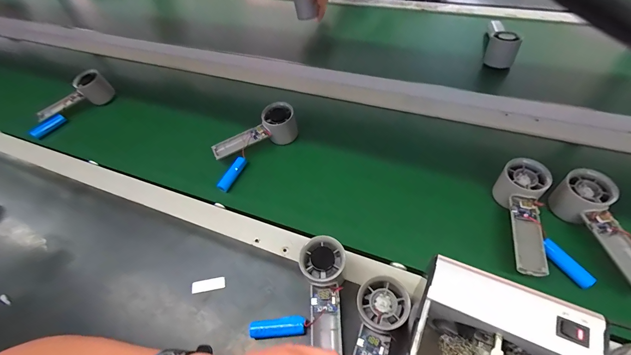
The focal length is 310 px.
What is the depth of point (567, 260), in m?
0.388
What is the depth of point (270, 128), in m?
0.538
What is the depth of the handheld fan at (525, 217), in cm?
41.6
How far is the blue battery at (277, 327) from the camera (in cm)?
38.4
